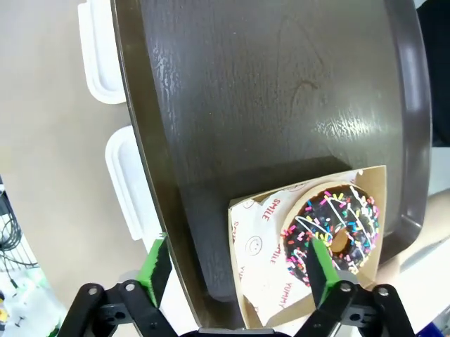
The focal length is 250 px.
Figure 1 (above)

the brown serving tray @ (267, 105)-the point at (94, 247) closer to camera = the brown serving tray @ (267, 105)
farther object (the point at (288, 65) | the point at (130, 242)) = the point at (130, 242)
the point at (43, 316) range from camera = 49 cm
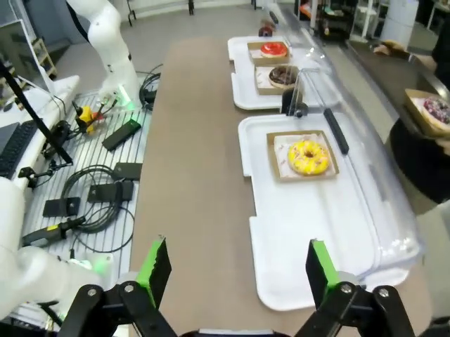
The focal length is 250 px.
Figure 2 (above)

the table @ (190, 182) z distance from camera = 57 cm
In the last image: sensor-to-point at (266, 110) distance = 69 cm
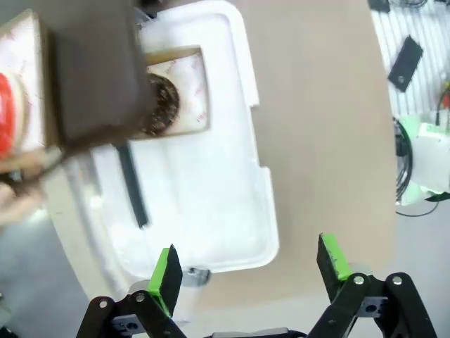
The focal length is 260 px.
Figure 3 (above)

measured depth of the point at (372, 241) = 45 cm
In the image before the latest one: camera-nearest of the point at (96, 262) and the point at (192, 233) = the point at (192, 233)
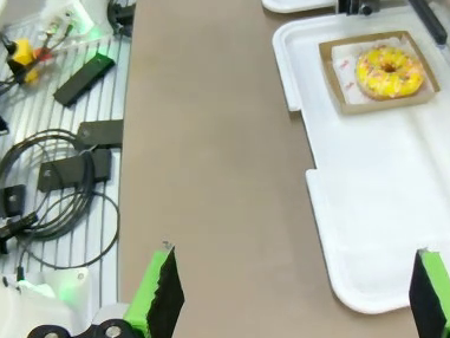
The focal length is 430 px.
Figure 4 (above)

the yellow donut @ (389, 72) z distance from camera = 55 cm
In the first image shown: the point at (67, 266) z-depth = 42 cm
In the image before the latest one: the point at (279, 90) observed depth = 39 cm
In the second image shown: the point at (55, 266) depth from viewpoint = 41 cm
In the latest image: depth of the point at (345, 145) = 53 cm
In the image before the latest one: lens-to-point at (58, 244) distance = 150 cm
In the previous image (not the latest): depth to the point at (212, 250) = 44 cm
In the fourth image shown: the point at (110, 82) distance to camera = 92 cm
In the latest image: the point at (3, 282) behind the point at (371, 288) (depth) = 8 cm
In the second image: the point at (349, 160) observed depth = 34 cm
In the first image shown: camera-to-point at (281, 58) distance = 19 cm
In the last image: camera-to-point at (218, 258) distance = 49 cm
